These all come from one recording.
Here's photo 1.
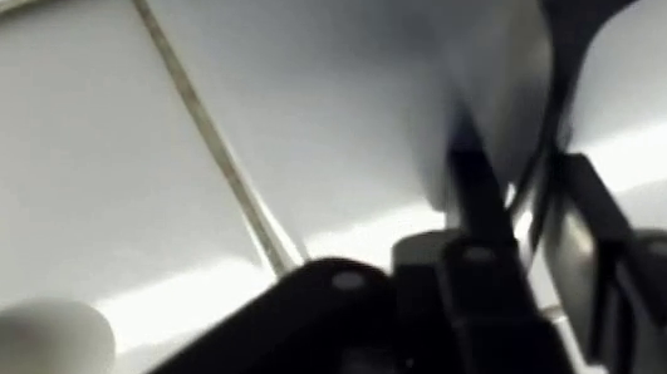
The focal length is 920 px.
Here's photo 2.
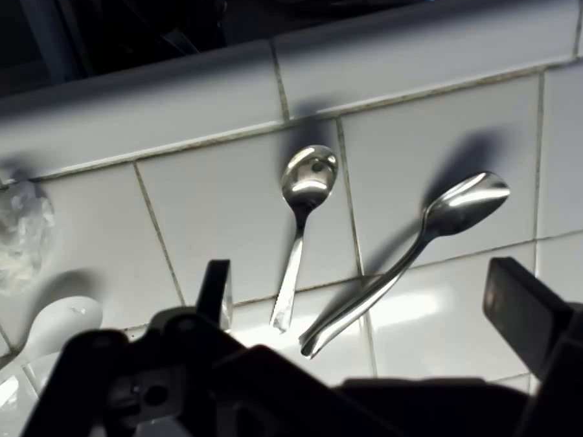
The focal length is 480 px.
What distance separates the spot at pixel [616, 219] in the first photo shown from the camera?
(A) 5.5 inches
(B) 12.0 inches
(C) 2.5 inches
(A)
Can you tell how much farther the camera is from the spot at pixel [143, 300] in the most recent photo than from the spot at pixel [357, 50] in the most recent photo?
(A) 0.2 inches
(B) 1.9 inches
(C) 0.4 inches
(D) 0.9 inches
(B)
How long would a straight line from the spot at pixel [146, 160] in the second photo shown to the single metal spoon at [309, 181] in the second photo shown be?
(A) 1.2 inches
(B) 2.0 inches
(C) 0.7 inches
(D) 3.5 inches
(D)
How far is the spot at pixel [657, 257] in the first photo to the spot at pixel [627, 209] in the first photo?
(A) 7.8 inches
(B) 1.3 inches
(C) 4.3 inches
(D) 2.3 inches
(D)
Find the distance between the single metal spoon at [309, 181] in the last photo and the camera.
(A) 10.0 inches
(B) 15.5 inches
(A)
